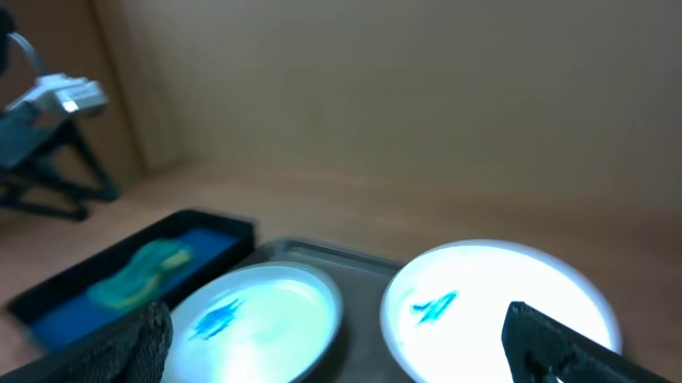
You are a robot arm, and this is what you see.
| the green sponge at (129,288) approach depth from fingertips | 257 mm. |
| required lateral move for the green sponge at (129,288) | Left. |
